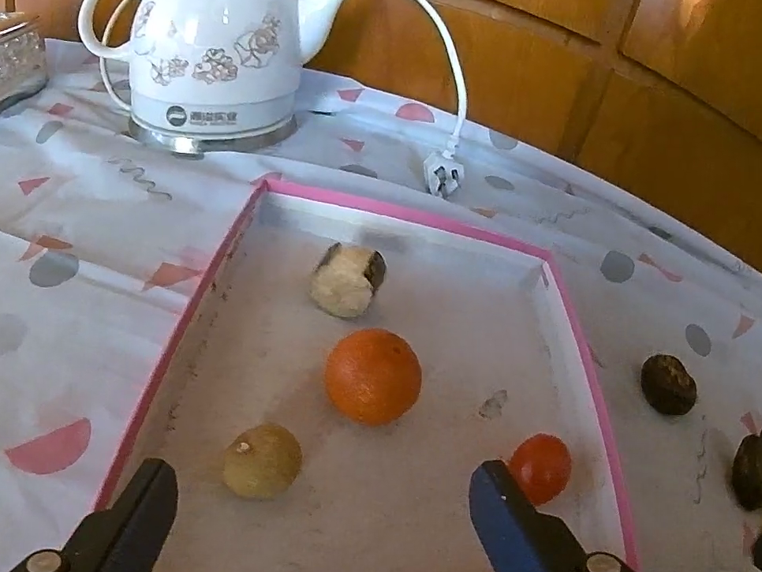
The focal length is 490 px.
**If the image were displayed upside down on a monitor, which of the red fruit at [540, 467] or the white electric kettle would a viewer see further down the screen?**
the white electric kettle

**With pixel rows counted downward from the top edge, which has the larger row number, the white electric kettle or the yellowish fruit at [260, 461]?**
the yellowish fruit

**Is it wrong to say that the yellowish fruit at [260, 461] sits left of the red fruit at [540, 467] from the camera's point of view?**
no

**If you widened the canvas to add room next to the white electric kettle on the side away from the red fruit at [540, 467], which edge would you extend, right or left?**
left

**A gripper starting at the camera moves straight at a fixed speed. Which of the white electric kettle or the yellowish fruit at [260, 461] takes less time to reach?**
the yellowish fruit

